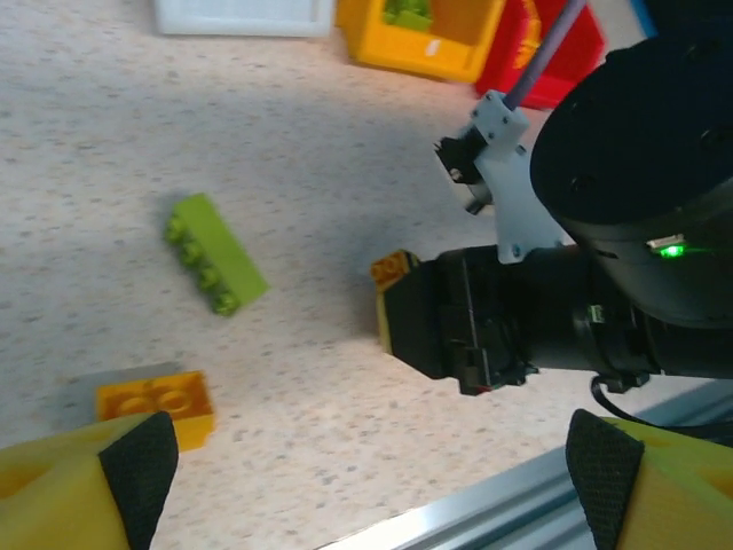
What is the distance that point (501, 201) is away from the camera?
20.8cm

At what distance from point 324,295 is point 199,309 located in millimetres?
77

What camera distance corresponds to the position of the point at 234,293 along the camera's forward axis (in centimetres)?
22.8

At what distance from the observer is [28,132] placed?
0.234m

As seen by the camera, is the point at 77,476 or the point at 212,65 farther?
the point at 212,65

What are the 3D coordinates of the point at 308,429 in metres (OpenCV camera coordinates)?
(-0.033, 0.089, 0.257)

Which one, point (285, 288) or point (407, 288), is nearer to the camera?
point (407, 288)

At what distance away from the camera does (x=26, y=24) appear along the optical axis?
25.1 centimetres

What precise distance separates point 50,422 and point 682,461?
0.780ft

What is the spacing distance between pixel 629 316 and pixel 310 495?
18.6 cm

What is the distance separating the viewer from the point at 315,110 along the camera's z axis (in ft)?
1.087

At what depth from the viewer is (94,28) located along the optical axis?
10.58 inches

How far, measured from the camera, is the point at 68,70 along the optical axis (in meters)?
0.253

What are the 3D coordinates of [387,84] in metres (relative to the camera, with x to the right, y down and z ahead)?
(0.018, -0.162, 0.378)

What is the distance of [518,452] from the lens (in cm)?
32.4

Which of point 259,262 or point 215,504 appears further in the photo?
point 259,262

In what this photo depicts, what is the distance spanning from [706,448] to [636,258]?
48 mm
